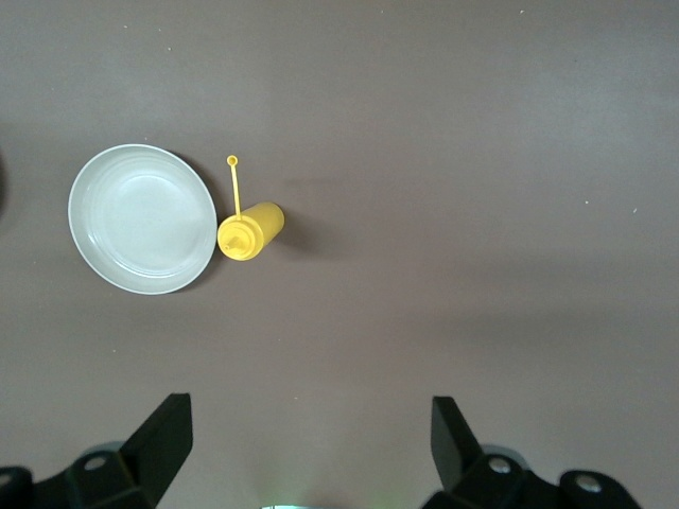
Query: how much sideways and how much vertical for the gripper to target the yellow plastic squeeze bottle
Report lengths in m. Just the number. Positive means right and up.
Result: (-0.082, 0.054)
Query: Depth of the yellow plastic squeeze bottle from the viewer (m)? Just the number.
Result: 0.402
